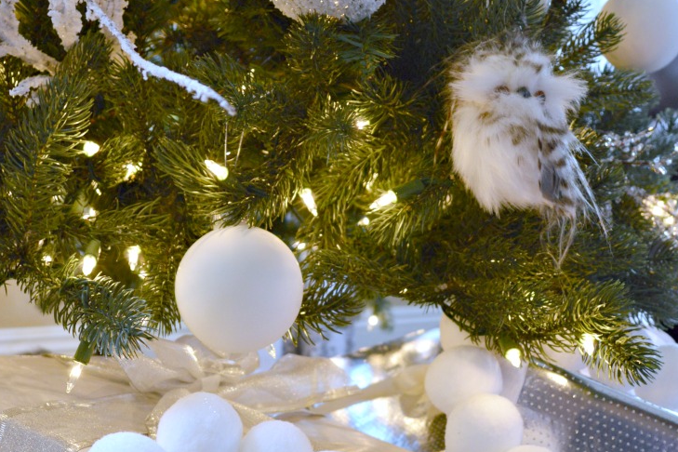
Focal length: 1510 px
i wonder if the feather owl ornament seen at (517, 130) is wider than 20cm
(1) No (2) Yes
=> 1
